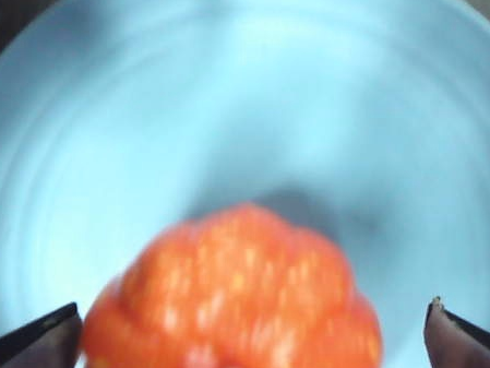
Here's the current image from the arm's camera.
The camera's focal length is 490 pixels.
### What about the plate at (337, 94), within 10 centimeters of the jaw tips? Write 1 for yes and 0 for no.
1

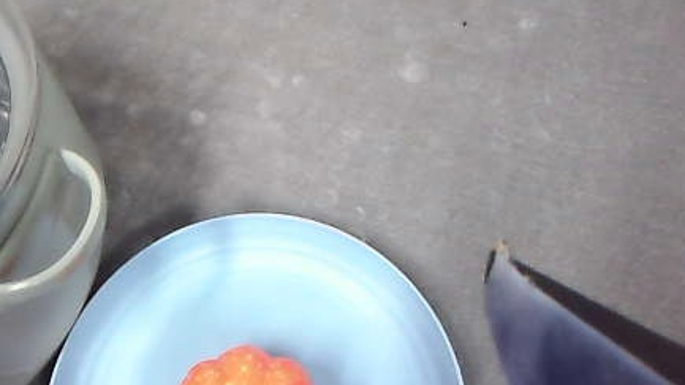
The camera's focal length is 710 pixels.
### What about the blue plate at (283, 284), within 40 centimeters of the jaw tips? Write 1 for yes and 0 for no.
1

